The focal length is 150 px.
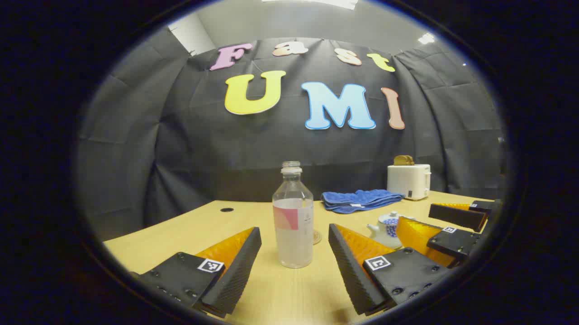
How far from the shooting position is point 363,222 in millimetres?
363

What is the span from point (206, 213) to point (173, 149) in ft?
1.67

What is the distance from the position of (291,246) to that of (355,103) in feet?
2.56

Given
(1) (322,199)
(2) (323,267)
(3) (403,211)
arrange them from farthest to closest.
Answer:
1. (1) (322,199)
2. (3) (403,211)
3. (2) (323,267)

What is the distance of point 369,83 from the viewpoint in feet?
2.15

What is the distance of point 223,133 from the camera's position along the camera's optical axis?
0.65m

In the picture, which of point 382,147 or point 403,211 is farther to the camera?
point 382,147

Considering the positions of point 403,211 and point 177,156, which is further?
point 177,156

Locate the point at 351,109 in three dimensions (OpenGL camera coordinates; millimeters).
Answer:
(323, 329, -650)

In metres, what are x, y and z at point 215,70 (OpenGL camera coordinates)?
(-0.483, 0.714, -0.655)

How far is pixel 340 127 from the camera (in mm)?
651

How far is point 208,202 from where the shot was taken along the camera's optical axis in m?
0.66

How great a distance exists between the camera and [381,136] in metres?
0.66

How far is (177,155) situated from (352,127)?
964 mm

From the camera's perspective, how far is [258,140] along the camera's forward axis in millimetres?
650

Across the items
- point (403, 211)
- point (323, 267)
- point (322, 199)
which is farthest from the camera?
point (322, 199)

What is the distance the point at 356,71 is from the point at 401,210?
2.980ft

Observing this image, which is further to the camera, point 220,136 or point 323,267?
point 220,136

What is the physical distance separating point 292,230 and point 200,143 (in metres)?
0.70

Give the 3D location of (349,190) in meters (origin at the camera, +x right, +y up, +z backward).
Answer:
(0.296, -0.140, -0.656)

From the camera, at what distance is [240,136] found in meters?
0.65

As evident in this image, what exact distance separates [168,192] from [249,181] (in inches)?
20.84

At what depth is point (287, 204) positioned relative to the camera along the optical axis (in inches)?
7.45
